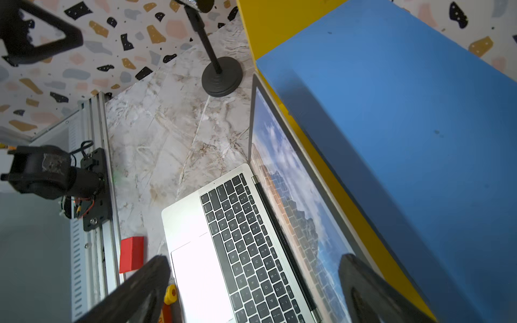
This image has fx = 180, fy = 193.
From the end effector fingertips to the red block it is 15 in.
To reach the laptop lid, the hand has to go right.
